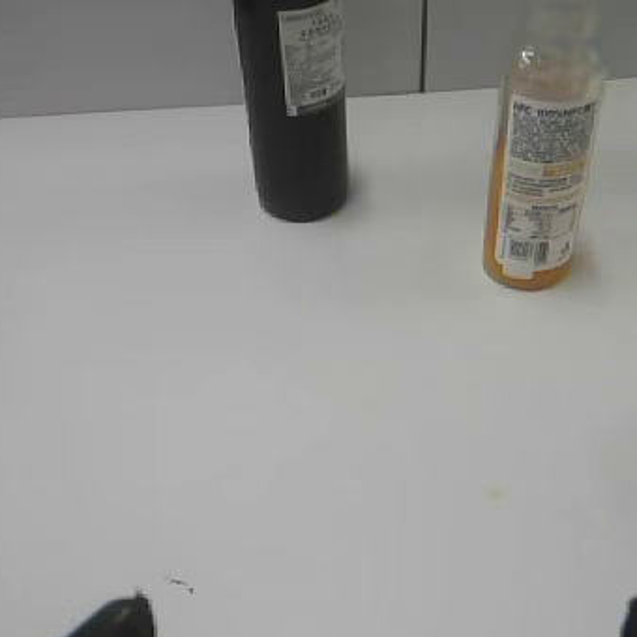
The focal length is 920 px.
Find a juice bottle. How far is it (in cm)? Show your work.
Position in the image: (551, 92)
Edges: (496, 137), (591, 152)
Span in the image = √((591 − 496)² + (152 − 137)²) = 96 px
True span ≈ 4.7 cm
Depth = focal length × true span / span in the image = 920 × 4.7 / 96 = 45.0 cm
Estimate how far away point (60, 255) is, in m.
0.559
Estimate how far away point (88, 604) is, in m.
0.396
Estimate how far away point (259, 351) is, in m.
0.500
